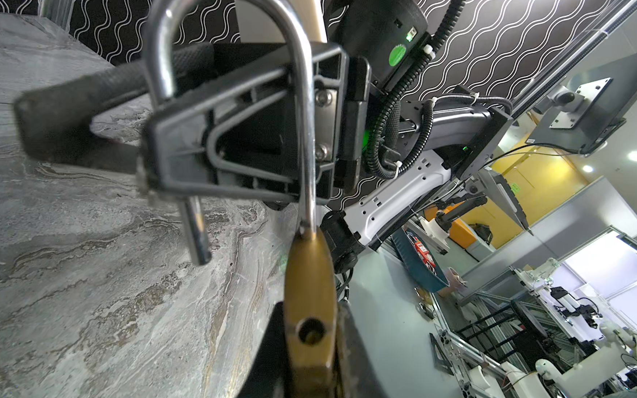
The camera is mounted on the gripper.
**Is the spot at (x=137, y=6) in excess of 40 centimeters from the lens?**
yes

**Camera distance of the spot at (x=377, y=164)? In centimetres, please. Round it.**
approximately 23 centimeters

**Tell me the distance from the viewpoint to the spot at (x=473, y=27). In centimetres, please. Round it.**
approximately 54 centimeters

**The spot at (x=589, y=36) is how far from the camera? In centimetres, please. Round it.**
approximately 54 centimeters

